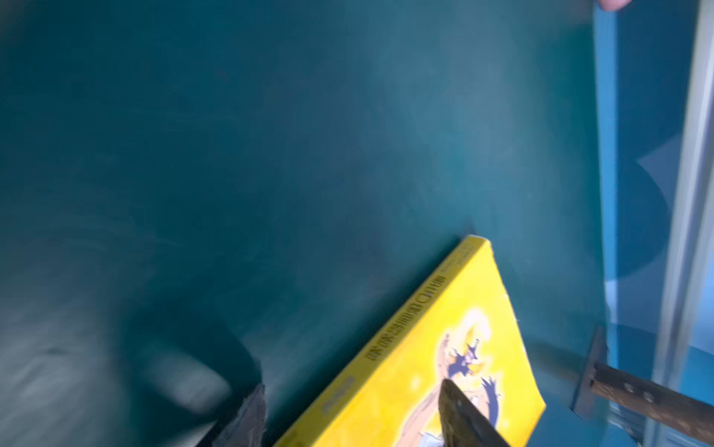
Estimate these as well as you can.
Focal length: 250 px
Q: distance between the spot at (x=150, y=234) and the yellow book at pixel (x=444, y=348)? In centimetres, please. 14
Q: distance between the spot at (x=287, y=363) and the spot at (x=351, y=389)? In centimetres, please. 3
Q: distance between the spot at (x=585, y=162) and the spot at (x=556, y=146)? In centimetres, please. 8
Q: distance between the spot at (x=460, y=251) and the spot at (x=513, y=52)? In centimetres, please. 13
